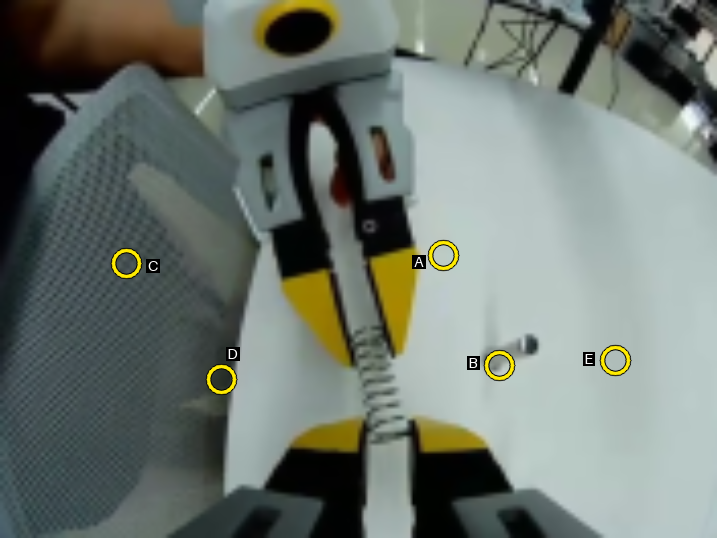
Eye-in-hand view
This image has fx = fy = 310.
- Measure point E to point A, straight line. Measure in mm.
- Approximately 183 millimeters.
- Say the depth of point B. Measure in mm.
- Approximately 181 millimeters.
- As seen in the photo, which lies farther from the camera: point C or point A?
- Point A.
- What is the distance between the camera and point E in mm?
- Approximately 186 millimeters.
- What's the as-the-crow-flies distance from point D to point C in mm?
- Approximately 141 millimeters.
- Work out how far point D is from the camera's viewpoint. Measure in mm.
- Approximately 254 millimeters.
